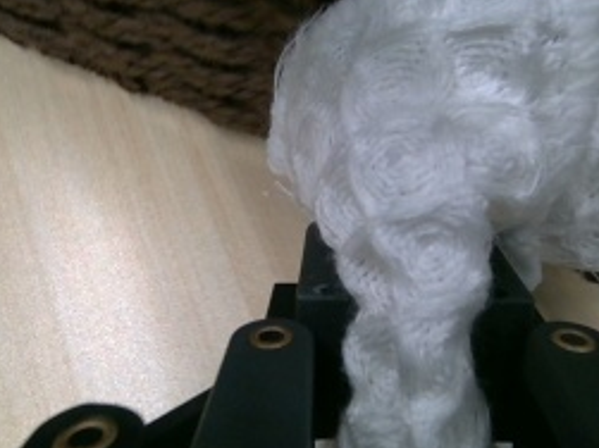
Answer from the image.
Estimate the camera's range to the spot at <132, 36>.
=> 12.2cm or so.
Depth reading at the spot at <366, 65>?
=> Looks like 6.7cm.
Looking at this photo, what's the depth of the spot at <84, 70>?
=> Depth: 15.3cm.
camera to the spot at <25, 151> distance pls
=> 14.3cm or so.
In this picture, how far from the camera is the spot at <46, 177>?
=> It's roughly 14.0cm from the lens.
